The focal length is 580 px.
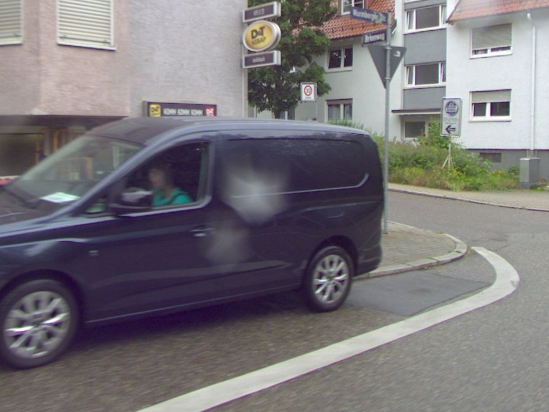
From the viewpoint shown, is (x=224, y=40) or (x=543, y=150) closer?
(x=224, y=40)

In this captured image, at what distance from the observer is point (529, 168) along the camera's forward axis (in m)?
22.6

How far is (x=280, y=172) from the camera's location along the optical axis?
5.30m

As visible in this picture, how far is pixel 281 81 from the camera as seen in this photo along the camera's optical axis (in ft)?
91.8

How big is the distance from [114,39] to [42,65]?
147 cm

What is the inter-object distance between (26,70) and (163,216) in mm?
5386

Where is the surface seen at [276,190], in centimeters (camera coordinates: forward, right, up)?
(532, 0, 13)

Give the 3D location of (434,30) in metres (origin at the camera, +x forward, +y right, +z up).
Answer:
(28.03, 7.32, 7.89)

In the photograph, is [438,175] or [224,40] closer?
[224,40]

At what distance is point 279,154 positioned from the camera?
5353mm

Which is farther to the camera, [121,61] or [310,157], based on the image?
[121,61]

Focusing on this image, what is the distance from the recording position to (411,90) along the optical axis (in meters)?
29.1

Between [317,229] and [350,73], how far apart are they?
86.5 ft

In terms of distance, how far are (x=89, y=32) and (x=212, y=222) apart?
5.71 m

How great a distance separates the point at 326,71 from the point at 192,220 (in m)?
28.1

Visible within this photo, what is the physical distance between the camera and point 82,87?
9016 mm

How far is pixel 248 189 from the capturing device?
16.7ft

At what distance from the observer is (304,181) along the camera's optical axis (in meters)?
5.59

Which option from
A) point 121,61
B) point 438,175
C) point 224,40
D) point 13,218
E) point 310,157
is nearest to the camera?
point 13,218

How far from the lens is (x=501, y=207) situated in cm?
1592

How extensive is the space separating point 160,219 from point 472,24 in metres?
25.3

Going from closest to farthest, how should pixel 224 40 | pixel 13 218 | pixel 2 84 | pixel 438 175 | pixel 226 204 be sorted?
pixel 13 218, pixel 226 204, pixel 2 84, pixel 224 40, pixel 438 175

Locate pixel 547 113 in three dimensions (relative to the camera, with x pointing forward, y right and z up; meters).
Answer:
(25.32, 10.81, 3.67)
